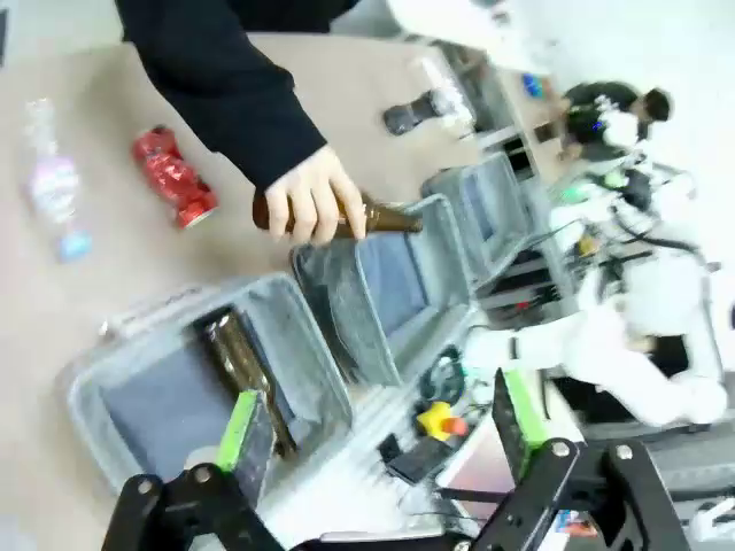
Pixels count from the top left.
Q1. i need the depth for the crushed red can at pixel column 172, row 176
In centimeters, please. Round it.
A1. 41

Q2. In this picture, how far from the camera is the slim black can at pixel column 414, row 113 in centimeters? Round it.
A2. 73

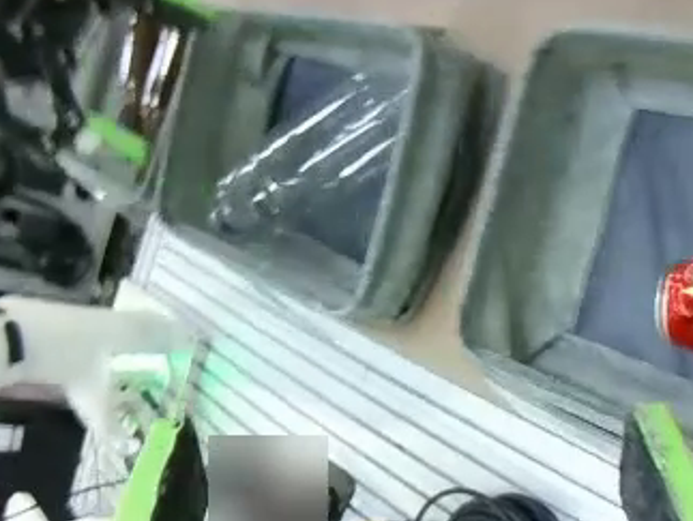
Q3. i need the depth for the point at column 543, row 159
In centimeters, please. Round it.
A3. 51

Q4. In this picture, how far from the camera is the point at column 91, row 294 in centimeters? Round it.
A4. 260

